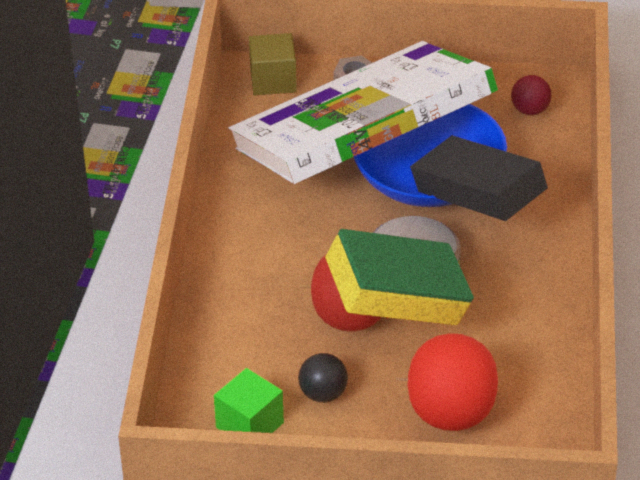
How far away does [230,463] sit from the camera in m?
1.744

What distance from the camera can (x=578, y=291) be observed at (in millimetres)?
1945

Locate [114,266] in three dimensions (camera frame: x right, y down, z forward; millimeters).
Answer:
(-189, 24, 1981)

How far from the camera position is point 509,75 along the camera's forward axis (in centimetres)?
216.8

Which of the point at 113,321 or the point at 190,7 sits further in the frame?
the point at 190,7

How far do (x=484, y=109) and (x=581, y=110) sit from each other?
0.096m

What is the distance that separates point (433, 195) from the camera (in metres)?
1.978

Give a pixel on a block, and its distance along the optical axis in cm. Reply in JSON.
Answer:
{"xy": [272, 64], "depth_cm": 212.4}

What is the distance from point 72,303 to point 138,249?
3.729 feet

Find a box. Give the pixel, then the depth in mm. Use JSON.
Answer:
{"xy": [479, 177], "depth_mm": 1926}

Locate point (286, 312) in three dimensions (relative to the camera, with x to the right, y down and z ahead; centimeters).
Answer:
(-3.0, 6.5, 193.1)

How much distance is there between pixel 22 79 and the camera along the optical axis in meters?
2.755

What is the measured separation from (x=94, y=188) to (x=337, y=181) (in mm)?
1288

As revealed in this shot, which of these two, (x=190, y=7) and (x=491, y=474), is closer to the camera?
(x=491, y=474)

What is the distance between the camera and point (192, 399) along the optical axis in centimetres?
185.7

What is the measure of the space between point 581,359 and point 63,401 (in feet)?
1.487

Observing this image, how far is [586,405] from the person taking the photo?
184.6 centimetres

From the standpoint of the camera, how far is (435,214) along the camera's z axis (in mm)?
2022

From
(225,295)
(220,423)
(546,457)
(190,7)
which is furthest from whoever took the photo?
(190,7)
